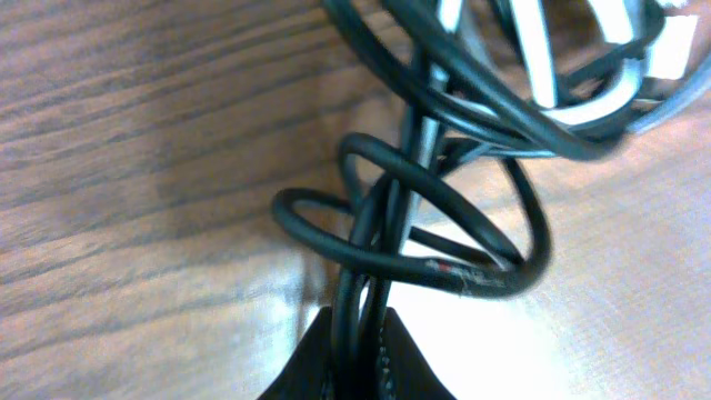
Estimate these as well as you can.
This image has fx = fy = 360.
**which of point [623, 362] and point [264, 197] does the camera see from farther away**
point [623, 362]

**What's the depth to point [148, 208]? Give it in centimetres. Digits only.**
11.7

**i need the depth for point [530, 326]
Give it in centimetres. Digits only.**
14.1

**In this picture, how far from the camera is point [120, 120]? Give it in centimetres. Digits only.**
11.1

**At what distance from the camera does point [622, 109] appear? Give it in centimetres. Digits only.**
10.4

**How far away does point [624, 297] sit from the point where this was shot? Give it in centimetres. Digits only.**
14.4

